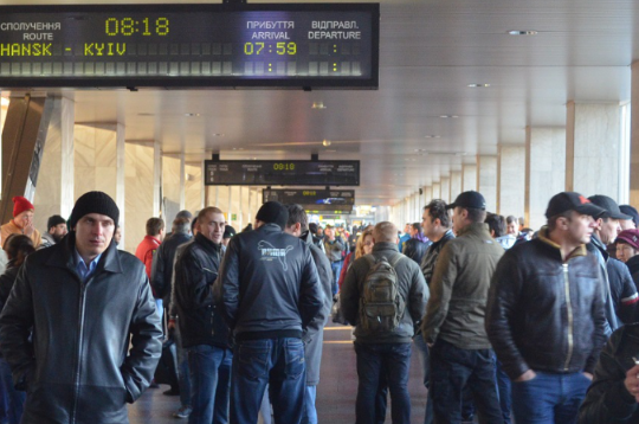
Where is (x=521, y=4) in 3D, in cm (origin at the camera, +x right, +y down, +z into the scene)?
(184, -190, 1106)

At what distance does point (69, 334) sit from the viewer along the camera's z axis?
183 inches

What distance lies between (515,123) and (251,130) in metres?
5.78

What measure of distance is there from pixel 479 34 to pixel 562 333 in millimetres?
7373

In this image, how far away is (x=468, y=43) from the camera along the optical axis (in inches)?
523

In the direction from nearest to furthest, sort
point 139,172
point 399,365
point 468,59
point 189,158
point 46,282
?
point 46,282
point 399,365
point 468,59
point 139,172
point 189,158

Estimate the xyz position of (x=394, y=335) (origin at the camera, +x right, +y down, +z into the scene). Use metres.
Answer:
(0.57, 0.94, 8.91)

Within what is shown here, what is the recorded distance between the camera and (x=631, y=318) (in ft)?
23.7

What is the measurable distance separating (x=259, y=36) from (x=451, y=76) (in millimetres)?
7245

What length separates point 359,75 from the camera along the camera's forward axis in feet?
30.4

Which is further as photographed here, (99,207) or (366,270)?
(366,270)

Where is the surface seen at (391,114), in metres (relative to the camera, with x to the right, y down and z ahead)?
(1.28, -1.75, 21.44)

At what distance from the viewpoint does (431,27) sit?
12245 mm

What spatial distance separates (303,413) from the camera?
279 inches

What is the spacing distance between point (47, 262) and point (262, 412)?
557cm

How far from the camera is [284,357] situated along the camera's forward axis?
6959mm

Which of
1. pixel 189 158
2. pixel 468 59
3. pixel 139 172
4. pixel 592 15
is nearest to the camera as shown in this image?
pixel 592 15

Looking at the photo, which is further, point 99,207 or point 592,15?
point 592,15

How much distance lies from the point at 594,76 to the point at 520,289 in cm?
1041

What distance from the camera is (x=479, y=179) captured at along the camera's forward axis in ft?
103

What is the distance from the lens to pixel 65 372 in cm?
462

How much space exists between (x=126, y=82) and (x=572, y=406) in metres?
4.80

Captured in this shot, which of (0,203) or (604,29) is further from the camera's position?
(0,203)
